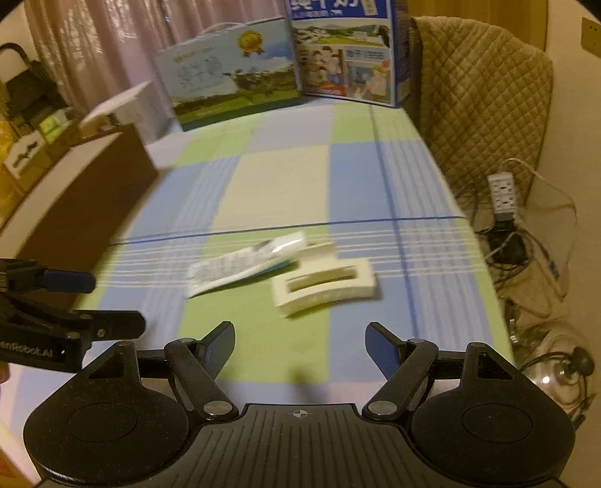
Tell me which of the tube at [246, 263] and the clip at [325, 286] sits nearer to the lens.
The clip
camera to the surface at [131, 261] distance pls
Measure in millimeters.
321 millimeters
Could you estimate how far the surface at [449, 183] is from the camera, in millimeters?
647 millimeters
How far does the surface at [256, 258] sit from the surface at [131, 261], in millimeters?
188 millimeters
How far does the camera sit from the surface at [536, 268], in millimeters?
528 millimeters
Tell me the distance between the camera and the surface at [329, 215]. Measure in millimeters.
311 millimeters
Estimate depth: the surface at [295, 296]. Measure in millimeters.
224 millimeters
